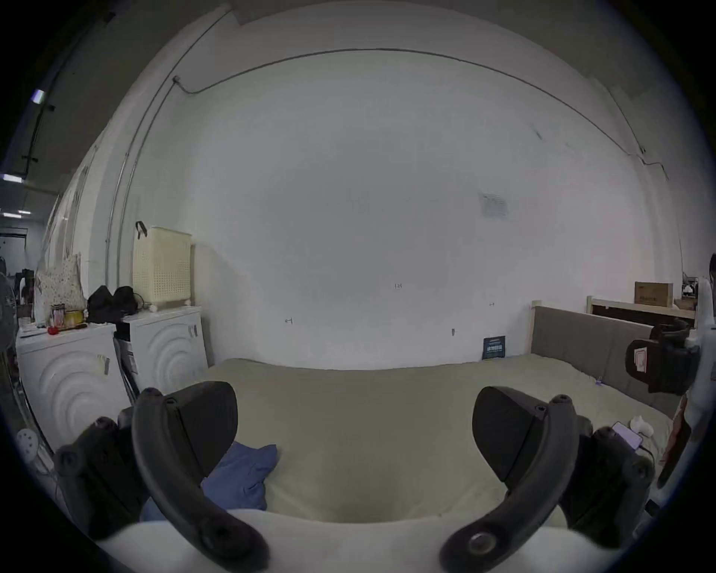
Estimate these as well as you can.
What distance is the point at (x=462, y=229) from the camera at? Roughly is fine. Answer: 1124 mm.
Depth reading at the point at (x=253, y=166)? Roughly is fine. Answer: 1165 mm.
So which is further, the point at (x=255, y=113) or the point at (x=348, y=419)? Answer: The point at (x=255, y=113).
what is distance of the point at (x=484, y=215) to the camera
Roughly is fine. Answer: 1112 mm.
